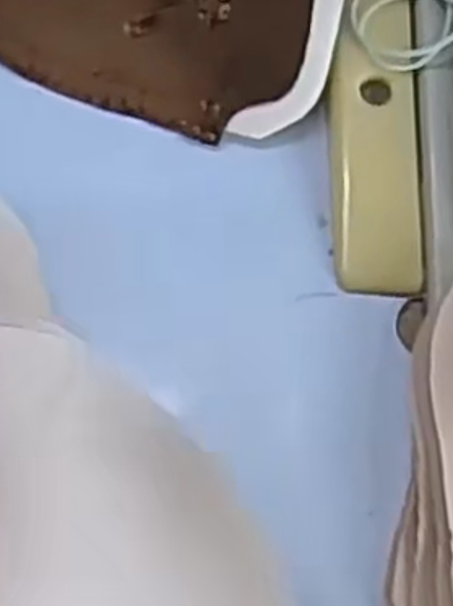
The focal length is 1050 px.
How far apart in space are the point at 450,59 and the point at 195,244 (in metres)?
0.114

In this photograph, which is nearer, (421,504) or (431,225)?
(421,504)

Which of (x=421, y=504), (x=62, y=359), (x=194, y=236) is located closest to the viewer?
(x=62, y=359)

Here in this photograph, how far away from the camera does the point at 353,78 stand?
14.89 inches

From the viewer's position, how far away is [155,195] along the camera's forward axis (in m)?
0.370

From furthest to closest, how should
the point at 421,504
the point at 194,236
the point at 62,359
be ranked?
the point at 194,236
the point at 421,504
the point at 62,359

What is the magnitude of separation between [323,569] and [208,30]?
184 millimetres

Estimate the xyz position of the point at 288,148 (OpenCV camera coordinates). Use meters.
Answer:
(0.022, -0.056, 0.379)

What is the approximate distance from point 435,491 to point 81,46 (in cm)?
19.2

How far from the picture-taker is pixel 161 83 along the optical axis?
14.59 inches

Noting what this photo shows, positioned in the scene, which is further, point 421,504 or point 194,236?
point 194,236

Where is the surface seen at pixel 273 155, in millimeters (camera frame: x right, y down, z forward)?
(17, -53, 377)

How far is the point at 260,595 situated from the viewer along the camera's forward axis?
259mm

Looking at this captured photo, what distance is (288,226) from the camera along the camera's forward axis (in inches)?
14.58

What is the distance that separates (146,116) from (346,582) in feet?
0.557

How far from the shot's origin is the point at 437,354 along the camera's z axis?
1.130 feet

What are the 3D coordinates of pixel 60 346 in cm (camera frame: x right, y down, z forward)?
(-3.7, 1.0, 23.6)

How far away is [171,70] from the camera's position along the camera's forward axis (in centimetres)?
37.0

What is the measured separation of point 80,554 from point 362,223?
17.8 cm

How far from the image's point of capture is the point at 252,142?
0.376 metres

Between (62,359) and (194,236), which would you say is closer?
(62,359)

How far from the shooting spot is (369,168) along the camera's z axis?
375 mm

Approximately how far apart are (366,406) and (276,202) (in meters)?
0.078
